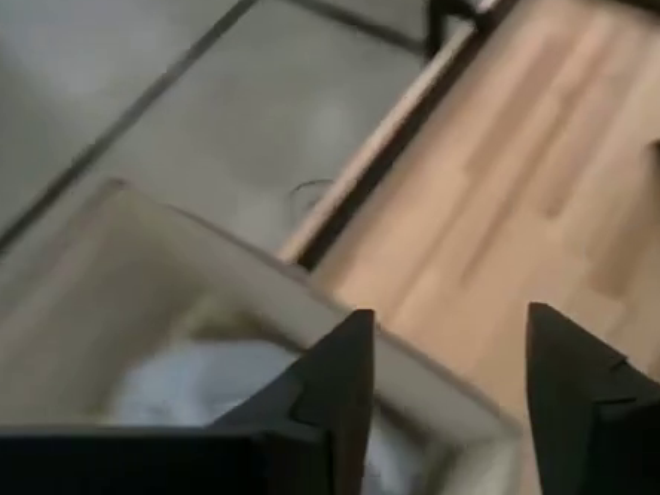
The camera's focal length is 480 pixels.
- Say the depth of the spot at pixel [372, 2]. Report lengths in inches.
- roughly 77 inches
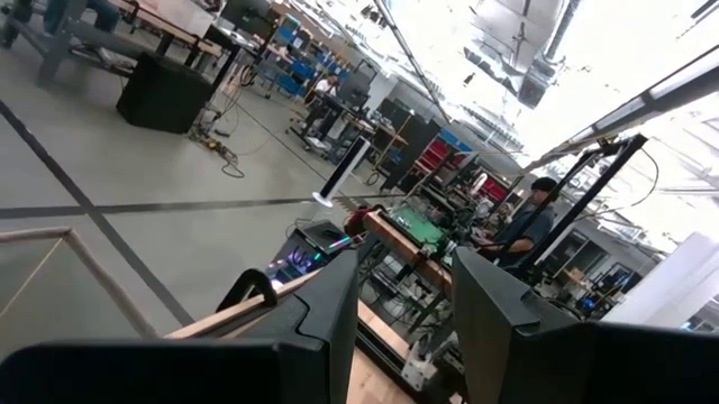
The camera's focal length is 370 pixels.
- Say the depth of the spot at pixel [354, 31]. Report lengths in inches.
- roughly 204 inches
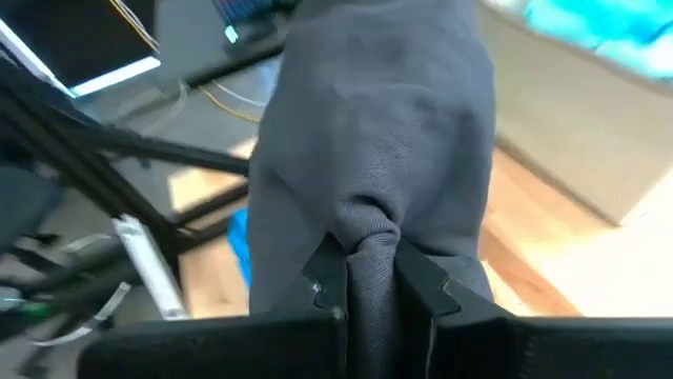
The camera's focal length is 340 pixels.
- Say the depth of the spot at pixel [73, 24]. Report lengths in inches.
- roughly 103 inches
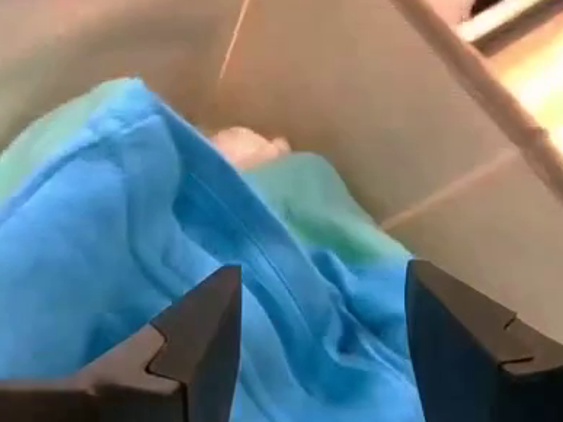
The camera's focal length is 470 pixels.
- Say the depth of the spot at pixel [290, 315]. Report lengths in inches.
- roughly 8 inches
